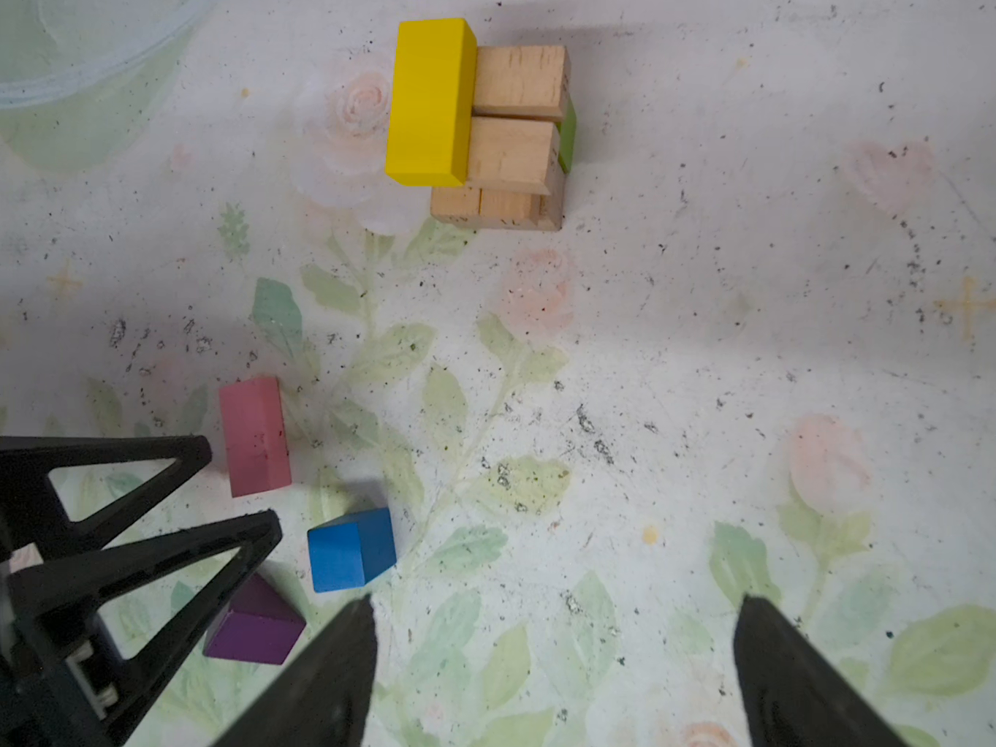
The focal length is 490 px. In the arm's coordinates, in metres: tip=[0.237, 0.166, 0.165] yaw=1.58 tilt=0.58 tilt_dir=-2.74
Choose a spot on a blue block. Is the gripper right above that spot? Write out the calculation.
Blue block: at (348, 544)
Going straight down, the gripper lands at: (626, 473)
Gap right in the image ≈ -0.135 m
Gap up in the image ≈ -0.033 m
Image right, in the arm's axes = (cos(yaw), sin(yaw)) = (cos(1.58), sin(1.58)) = (-0.009, 1.000)
Image up, in the arm's axes = (-sin(yaw), cos(yaw)) = (-1.000, -0.009)
Move = gap right × image right + gap up × image up = -0.135 × (-0.009, 1.000) + (-0.033) × (-1.000, -0.009) = (0.034, -0.135) m
Goal = tip + move = (0.237, 0.166) + (0.034, -0.135) = (0.271, 0.031) m
Distance to move = √(0.034² + (-0.135)²) = 0.139 m
Lined up (within 0.02 m)? 0.139 ≥ 0.02, so no
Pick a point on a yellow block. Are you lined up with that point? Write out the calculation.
Yellow block: at (435, 51)
Going straight down, the gripper lands at: (626, 473)
Gap right in the image ≈ -0.067 m
Gap up in the image ≈ 0.167 m
Image right, in the arm's axes = (cos(yaw), sin(yaw)) = (cos(1.58), sin(1.58)) = (-0.009, 1.000)
Image up, in the arm's axes = (-sin(yaw), cos(yaw)) = (-1.000, -0.009)
Move = gap right × image right + gap up × image up = -0.067 × (-0.009, 1.000) + 0.167 × (-1.000, -0.009) = (-0.166, -0.069) m
Goal = tip + move = (0.237, 0.166) + (-0.166, -0.069) = (0.071, 0.097) m
Distance to move = √((-0.166)² + (-0.069)²) = 0.180 m
Lined up (within 0.02 m)? 0.180 ≥ 0.02, so no
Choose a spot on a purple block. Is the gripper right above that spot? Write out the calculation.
Purple block: at (256, 633)
Going straight down, the gripper lands at: (626, 473)
Gap right in the image ≈ -0.200 m
Gap up in the image ≈ -0.084 m
Image right, in the arm's axes = (cos(yaw), sin(yaw)) = (cos(1.58), sin(1.58)) = (-0.009, 1.000)
Image up, in the arm's axes = (-sin(yaw), cos(yaw)) = (-1.000, -0.009)
Move = gap right × image right + gap up × image up = -0.200 × (-0.009, 1.000) + (-0.084) × (-1.000, -0.009) = (0.086, -0.199) m
Goal = tip + move = (0.237, 0.166) + (0.086, -0.199) = (0.323, -0.033) m
Distance to move = √(0.086² + (-0.199)²) = 0.217 m
Lined up (within 0.02 m)? 0.217 ≥ 0.02, so no
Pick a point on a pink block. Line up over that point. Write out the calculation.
Pink block: at (251, 401)
Going straight down, the gripper lands at: (626, 473)
Gap right in the image ≈ -0.214 m
Gap up in the image ≈ 0.032 m
Image right, in the arm's axes = (cos(yaw), sin(yaw)) = (cos(1.58), sin(1.58)) = (-0.009, 1.000)
Image up, in the arm's axes = (-sin(yaw), cos(yaw)) = (-1.000, -0.009)
Move = gap right × image right + gap up × image up = -0.214 × (-0.009, 1.000) + 0.032 × (-1.000, -0.009) = (-0.030, -0.214) m
Goal = tip + move = (0.237, 0.166) + (-0.030, -0.214) = (0.207, -0.048) m
Distance to move = √((-0.030)² + (-0.214)²) = 0.216 m
Lined up to begin with (within 0.02 m)? 0.216 ≥ 0.02, so no
